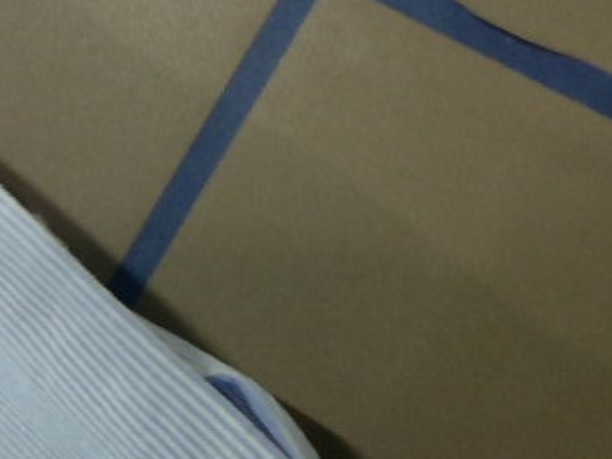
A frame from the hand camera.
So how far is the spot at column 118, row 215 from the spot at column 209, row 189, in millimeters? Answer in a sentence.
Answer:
In the real scene, the spot at column 118, row 215 and the spot at column 209, row 189 are separated by 29 millimeters, point to point.
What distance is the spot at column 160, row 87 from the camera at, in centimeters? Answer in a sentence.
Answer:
Along the camera's viewing axis, the spot at column 160, row 87 is 22.4 centimeters out.
